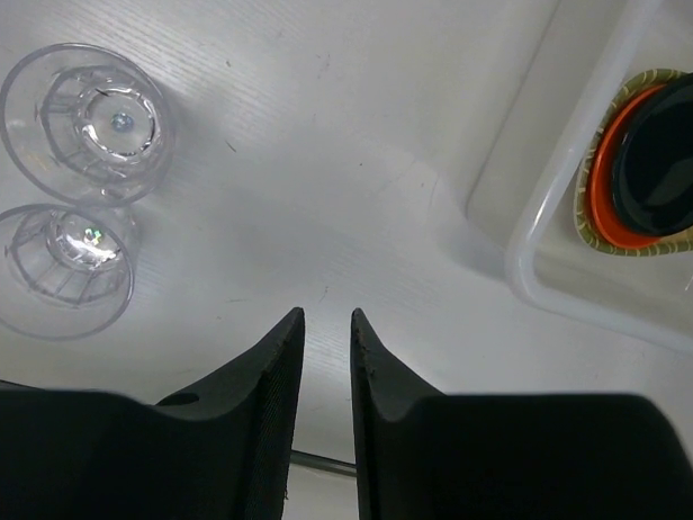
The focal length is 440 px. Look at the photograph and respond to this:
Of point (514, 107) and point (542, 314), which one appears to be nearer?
point (514, 107)

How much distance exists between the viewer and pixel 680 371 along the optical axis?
58.1cm

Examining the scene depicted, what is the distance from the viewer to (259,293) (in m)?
0.379

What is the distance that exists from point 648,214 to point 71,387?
21.23 inches

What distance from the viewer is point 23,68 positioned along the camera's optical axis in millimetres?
283

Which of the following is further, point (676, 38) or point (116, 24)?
point (676, 38)

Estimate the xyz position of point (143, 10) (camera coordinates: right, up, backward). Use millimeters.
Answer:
(-135, 166, -291)

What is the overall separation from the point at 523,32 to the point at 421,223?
18.0 centimetres

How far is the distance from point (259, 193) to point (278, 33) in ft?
0.384

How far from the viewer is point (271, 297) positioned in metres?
0.384

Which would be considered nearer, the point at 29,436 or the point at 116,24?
the point at 29,436

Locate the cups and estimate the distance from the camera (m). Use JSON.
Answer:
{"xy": [57, 267], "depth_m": 0.322}

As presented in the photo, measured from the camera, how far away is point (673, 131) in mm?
398

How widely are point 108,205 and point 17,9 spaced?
0.129 meters

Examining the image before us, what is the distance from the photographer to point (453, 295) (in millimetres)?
438

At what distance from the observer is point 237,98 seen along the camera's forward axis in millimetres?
325

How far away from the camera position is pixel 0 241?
302mm

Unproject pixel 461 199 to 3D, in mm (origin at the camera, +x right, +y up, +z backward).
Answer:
(105, 55, -405)
